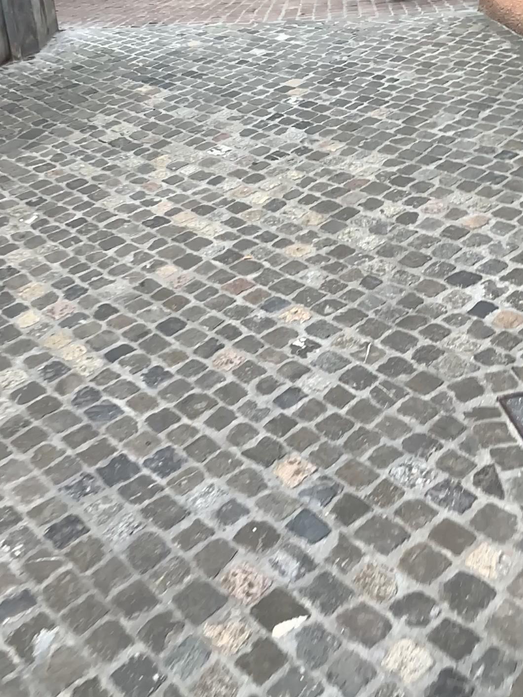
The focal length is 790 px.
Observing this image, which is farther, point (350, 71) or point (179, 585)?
point (350, 71)

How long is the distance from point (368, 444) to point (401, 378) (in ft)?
0.95

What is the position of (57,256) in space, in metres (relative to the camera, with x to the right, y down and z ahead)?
(-0.82, -0.37, 3.20)

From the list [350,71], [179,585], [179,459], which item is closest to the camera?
[179,585]

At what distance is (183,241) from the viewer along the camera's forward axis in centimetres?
314

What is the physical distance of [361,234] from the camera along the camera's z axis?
118 inches

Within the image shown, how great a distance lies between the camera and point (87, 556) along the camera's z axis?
1.88 meters

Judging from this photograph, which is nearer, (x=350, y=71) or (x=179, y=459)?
(x=179, y=459)

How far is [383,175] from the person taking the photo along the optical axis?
3.37 metres

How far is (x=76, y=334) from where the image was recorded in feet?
8.88

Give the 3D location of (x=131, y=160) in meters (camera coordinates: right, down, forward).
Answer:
(-0.64, -0.93, 3.93)

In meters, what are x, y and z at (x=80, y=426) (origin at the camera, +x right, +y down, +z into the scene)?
(-0.52, 0.23, 2.29)

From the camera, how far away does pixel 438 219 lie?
9.82 ft

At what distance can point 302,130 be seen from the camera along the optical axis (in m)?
3.92

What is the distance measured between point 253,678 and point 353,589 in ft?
0.95

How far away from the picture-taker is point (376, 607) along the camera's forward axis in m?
1.65

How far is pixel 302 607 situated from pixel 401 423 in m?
0.63

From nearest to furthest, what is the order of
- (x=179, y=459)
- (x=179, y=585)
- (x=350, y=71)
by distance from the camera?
(x=179, y=585), (x=179, y=459), (x=350, y=71)

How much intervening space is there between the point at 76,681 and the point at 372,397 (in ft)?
3.49

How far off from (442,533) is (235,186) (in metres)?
2.12

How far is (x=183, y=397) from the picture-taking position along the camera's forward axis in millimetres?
2335

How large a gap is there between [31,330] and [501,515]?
5.63 feet
